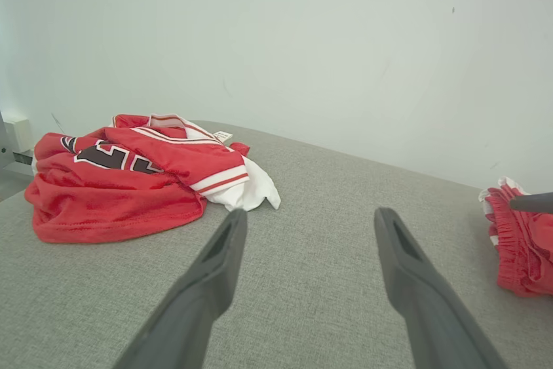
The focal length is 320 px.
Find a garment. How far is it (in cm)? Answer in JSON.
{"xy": [127, 180], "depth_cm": 28.3}
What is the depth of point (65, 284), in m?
0.23
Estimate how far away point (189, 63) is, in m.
0.65
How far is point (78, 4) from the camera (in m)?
0.64
